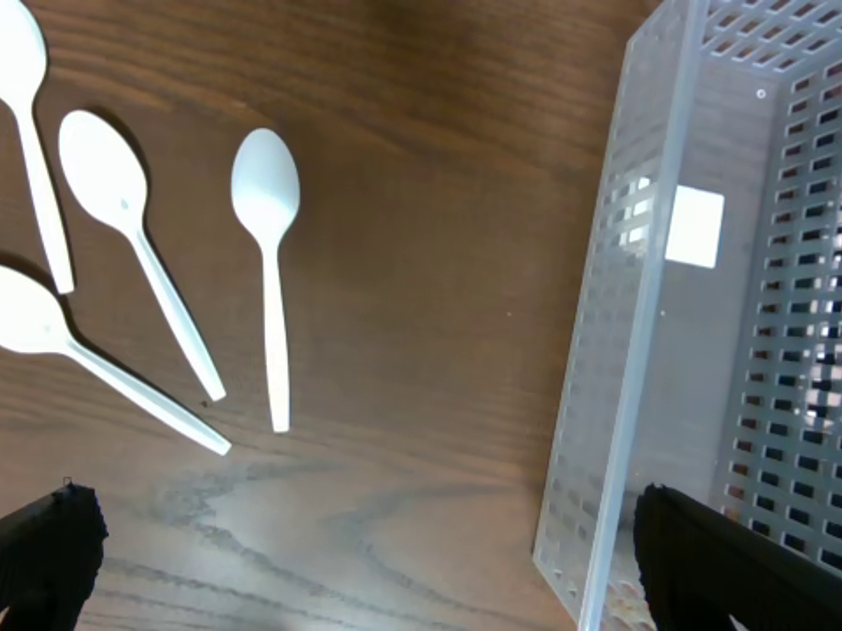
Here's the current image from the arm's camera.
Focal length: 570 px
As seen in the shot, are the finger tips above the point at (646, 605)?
yes
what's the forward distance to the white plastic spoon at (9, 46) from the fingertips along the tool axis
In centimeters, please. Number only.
26.8
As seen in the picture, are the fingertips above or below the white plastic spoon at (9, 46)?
below
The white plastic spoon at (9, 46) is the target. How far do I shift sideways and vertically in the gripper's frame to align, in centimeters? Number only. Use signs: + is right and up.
-19.1, 7.0
